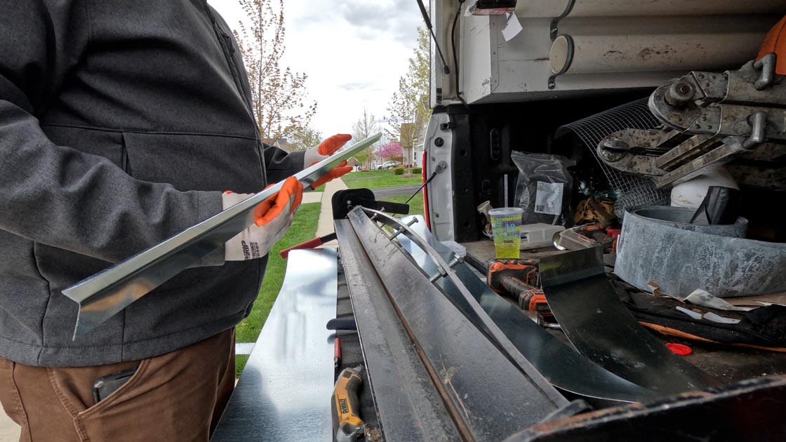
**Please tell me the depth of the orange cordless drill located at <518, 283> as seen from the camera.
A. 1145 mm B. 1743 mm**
A. 1145 mm

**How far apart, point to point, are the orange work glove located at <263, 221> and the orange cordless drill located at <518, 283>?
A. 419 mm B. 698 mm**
B. 698 mm

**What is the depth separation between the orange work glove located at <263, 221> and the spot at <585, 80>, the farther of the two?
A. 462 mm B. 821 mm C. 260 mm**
B. 821 mm

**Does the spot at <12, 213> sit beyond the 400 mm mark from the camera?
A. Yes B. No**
A. Yes

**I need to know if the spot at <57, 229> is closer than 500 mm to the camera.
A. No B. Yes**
A. No

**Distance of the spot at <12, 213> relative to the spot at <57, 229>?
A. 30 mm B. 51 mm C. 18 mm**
B. 51 mm

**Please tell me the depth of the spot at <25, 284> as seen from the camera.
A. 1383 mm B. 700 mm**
B. 700 mm

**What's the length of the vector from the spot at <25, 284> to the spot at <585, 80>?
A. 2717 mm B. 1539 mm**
B. 1539 mm

